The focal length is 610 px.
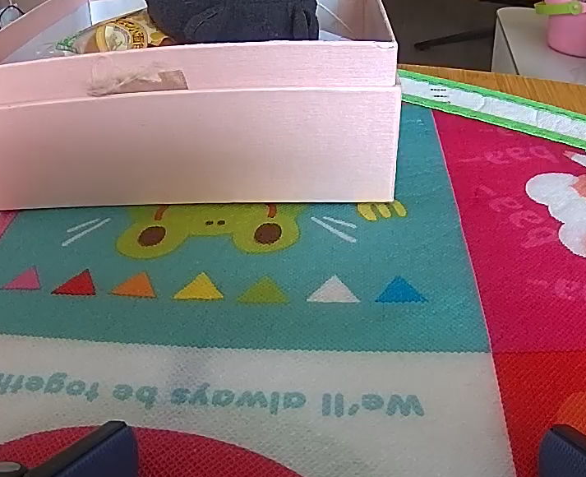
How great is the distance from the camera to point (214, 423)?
160 mm

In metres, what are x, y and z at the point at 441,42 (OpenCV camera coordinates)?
(0.544, -0.741, 2.171)

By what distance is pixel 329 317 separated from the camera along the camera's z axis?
19.5 cm

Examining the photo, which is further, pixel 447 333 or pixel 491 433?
pixel 447 333

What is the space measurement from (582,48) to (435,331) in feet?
2.725

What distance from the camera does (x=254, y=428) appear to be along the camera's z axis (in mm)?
159

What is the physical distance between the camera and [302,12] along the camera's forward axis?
0.273 metres

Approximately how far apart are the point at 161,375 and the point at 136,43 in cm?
17.5

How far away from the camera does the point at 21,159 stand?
0.801 feet

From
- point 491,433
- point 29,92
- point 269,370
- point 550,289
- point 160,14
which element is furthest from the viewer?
point 160,14

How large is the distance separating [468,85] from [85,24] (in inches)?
9.94

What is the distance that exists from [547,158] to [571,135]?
37 millimetres

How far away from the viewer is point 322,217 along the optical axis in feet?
0.804

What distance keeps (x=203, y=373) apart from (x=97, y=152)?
0.113 meters

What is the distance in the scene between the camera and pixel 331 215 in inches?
9.69

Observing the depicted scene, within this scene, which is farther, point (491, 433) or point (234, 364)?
point (234, 364)

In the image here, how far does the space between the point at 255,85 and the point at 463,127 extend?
0.136m

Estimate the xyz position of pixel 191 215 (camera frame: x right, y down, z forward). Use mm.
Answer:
(-42, -10, 250)

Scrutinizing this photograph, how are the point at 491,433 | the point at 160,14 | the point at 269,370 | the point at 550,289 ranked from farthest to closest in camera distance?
1. the point at 160,14
2. the point at 550,289
3. the point at 269,370
4. the point at 491,433

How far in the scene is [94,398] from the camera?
169 millimetres

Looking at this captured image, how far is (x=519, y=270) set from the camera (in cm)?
21.1

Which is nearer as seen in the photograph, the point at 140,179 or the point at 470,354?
the point at 470,354

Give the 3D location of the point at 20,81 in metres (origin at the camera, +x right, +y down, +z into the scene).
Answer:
(-0.112, -0.066, 0.229)
